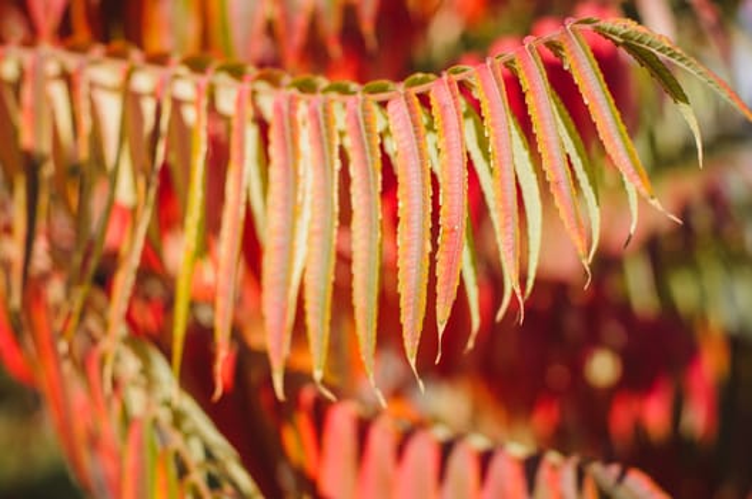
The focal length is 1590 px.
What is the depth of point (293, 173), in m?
0.469
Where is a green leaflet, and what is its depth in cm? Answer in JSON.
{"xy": [233, 230], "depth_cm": 47.2}
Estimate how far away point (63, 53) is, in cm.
54.6
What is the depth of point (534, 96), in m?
0.429
